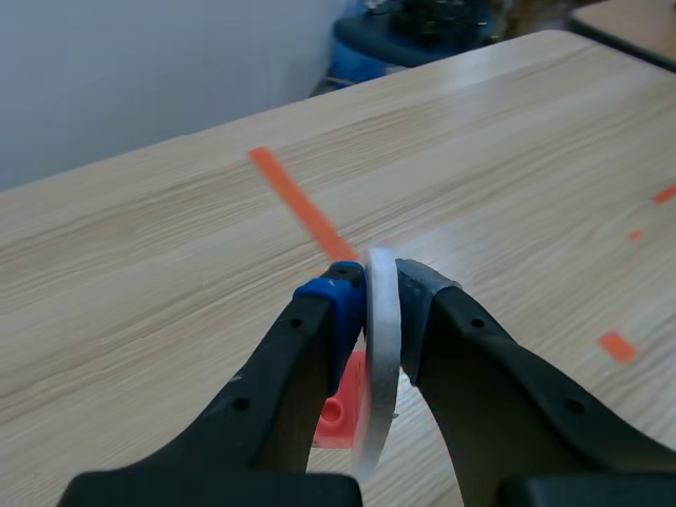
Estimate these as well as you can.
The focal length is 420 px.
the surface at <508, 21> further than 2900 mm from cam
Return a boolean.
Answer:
False
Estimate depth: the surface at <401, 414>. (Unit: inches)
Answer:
9.6 in
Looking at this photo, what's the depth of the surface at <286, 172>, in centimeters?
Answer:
39.1 cm
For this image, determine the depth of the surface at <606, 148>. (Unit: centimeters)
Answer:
42.5 cm
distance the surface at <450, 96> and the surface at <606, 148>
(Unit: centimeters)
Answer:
17.7 cm
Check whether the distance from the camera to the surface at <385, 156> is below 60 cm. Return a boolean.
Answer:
True
